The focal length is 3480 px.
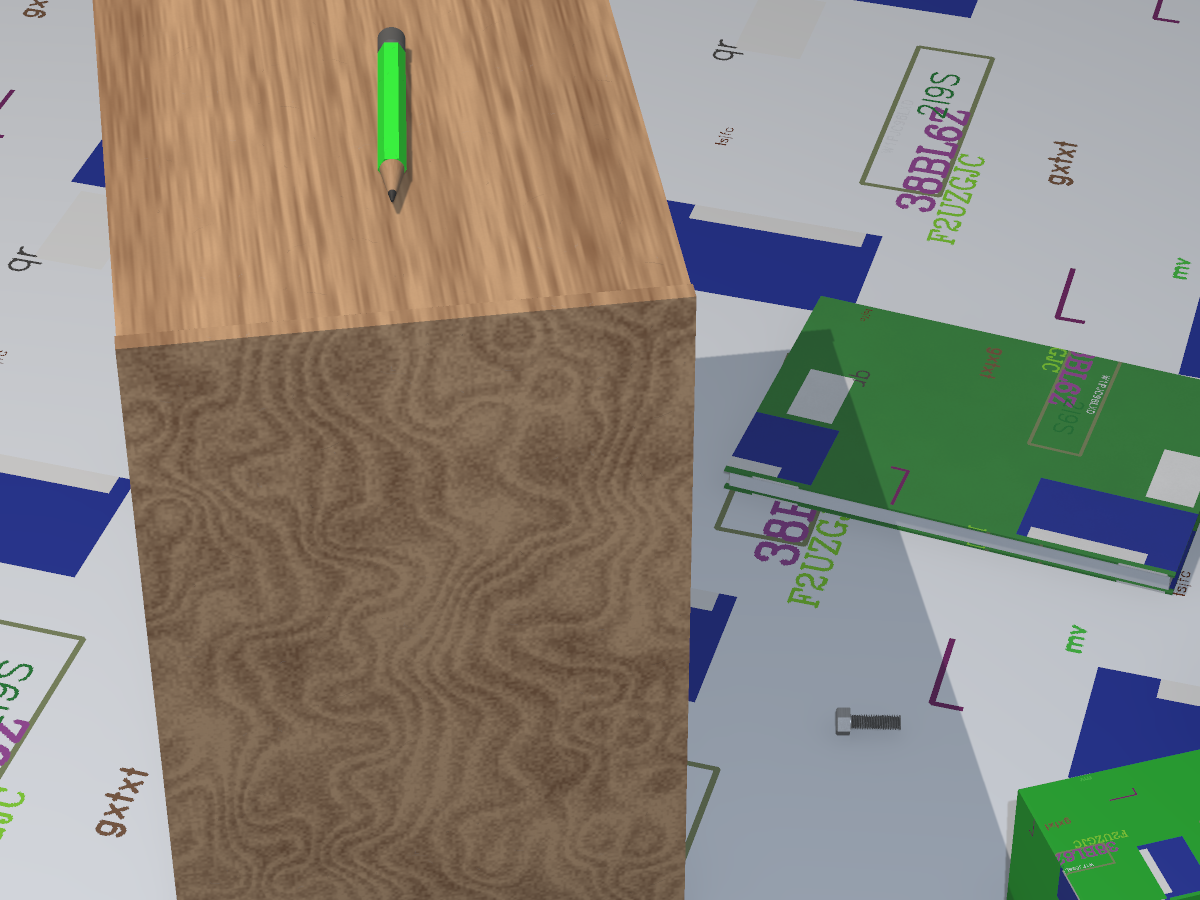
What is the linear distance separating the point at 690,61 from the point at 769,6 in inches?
2.52

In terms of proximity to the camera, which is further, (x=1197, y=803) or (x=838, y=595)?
(x=838, y=595)

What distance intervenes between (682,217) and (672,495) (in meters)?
0.470

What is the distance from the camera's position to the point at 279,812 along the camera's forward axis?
1.179m

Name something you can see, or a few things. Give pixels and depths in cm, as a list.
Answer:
- pencil (391,109): 113.4 cm

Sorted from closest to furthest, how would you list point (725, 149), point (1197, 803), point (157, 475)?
point (157, 475) < point (1197, 803) < point (725, 149)

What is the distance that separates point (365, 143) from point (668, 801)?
0.830 ft

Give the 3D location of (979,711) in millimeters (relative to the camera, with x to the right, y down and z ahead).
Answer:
(144, 99, 1318)

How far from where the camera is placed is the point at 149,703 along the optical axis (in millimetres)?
1322

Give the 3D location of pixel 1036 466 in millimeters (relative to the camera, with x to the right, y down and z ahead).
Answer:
(178, 7, 1416)

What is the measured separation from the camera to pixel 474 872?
3.973 ft

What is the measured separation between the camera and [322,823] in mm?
1185

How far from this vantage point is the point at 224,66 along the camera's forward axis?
46.10 inches

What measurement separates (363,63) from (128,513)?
0.305 metres

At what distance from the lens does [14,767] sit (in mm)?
1295

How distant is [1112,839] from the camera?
1164 mm

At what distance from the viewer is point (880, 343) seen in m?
1.481

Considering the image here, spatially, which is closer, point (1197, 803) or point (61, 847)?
point (1197, 803)
